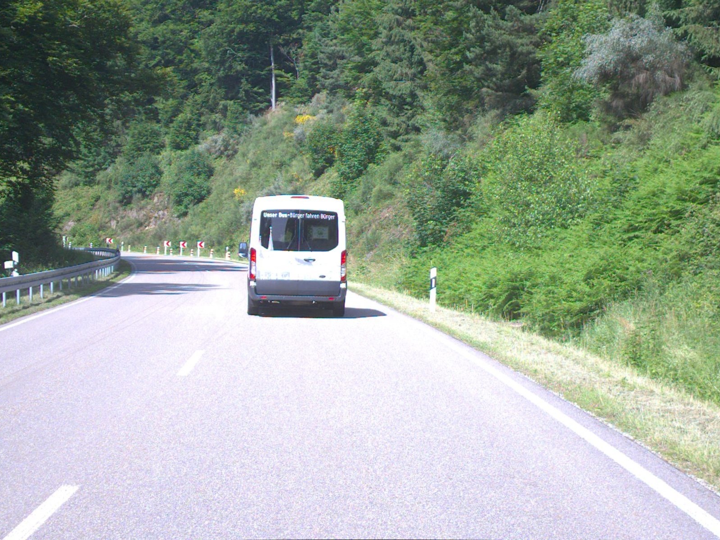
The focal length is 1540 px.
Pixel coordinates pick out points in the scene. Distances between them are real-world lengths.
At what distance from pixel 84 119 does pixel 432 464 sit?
6597 centimetres

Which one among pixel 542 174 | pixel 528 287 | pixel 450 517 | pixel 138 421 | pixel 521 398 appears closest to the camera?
pixel 450 517

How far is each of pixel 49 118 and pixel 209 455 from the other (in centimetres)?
6238

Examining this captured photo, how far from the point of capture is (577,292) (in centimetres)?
2802

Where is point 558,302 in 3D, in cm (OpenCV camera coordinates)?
(379, 62, 2943)

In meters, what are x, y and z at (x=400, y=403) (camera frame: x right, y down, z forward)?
(0.39, 1.27, 14.80)

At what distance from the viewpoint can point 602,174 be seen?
39685 millimetres

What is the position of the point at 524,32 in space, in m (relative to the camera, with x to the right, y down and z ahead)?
(7.56, -10.87, 71.03)

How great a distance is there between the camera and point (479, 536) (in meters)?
8.16

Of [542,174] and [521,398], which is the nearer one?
[521,398]

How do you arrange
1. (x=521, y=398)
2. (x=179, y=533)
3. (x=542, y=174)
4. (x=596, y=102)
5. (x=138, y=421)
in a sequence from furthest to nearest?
(x=596, y=102) → (x=542, y=174) → (x=521, y=398) → (x=138, y=421) → (x=179, y=533)

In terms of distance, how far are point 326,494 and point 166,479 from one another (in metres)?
1.18

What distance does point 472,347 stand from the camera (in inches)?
897

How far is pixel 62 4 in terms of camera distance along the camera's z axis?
69714 mm

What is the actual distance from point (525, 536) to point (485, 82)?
72362mm

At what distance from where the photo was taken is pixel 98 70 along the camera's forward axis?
233ft

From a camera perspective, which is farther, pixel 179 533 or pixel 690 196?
pixel 690 196

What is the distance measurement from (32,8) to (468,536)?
6383 centimetres

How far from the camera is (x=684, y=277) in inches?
1027

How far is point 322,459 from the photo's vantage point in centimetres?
1095

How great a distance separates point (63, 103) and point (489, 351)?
5358 cm

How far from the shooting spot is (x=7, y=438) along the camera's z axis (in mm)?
12055

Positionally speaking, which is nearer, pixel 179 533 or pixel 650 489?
pixel 179 533
